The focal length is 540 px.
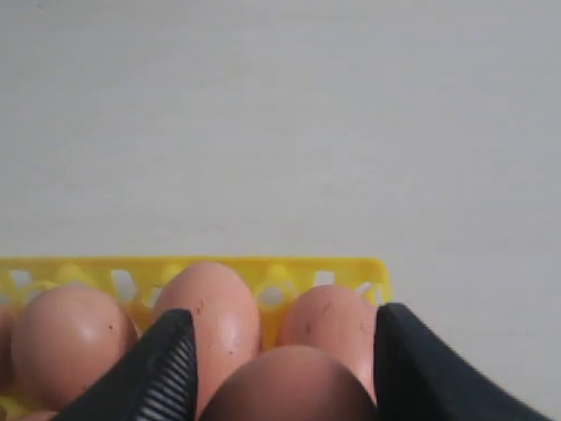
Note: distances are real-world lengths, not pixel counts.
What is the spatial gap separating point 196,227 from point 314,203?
0.221 ft

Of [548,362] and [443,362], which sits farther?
[548,362]

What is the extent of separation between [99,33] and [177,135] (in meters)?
0.13

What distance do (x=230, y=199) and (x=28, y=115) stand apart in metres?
0.15

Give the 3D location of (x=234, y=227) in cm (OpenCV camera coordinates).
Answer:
(-2.5, 0.9, 29.8)

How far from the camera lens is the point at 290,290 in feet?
0.75

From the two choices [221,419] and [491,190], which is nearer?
[221,419]

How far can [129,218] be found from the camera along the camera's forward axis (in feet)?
0.99

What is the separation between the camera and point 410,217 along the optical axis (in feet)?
0.98

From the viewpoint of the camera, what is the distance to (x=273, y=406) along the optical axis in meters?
0.08

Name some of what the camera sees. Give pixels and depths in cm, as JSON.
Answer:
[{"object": "yellow tray", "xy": [323, 273], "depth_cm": 24.7}, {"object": "brown egg", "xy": [289, 418], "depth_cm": 8.3}]

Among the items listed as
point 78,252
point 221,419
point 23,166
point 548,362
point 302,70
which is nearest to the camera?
point 221,419

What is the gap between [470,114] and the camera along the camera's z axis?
0.35 m

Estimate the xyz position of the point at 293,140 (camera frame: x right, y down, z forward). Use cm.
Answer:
(0.8, -4.3, 33.7)

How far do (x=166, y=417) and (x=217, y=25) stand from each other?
366mm

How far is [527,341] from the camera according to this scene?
10.10 inches

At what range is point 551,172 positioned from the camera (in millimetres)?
318

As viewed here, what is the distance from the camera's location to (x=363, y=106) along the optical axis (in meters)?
0.35
